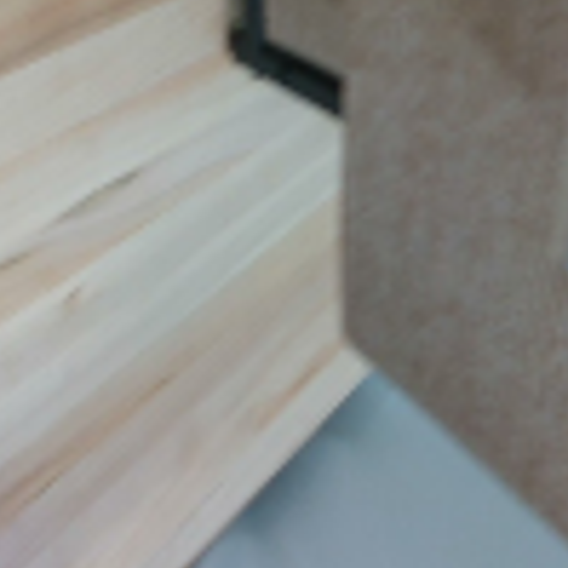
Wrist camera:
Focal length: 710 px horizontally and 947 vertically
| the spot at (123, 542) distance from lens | 0.56 m. |
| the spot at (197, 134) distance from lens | 0.49 m. |
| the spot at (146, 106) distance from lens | 0.45 m. |
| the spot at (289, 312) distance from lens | 0.63 m. |
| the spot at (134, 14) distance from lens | 0.43 m. |
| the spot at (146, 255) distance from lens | 0.49 m. |
